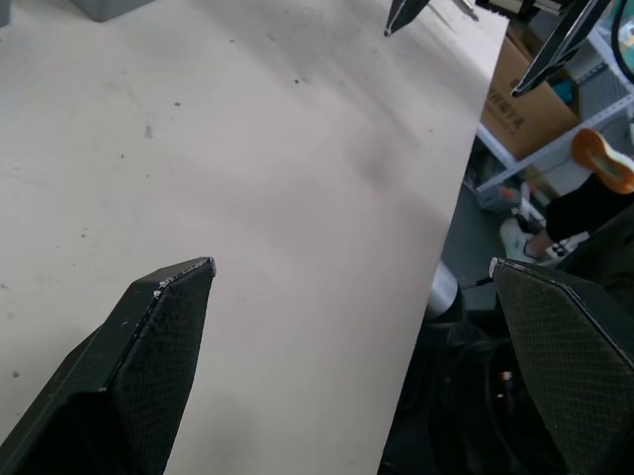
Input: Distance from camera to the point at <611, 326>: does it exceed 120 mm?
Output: no
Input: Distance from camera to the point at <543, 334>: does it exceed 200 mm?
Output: no
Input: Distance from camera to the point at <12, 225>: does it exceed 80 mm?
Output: yes
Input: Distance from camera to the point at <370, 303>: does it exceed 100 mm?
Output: yes
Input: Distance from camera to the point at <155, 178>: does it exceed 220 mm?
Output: no
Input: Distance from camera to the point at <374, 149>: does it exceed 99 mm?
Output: yes
